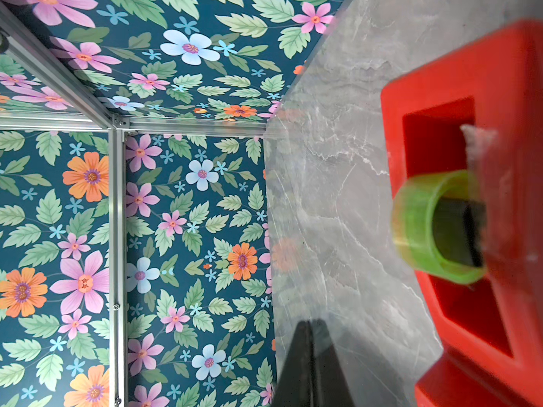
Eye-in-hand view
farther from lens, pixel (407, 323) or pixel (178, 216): pixel (178, 216)
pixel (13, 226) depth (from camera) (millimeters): 705
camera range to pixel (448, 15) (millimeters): 150
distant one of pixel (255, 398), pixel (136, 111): pixel (255, 398)
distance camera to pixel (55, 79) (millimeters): 459
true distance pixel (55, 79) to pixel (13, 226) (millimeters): 427
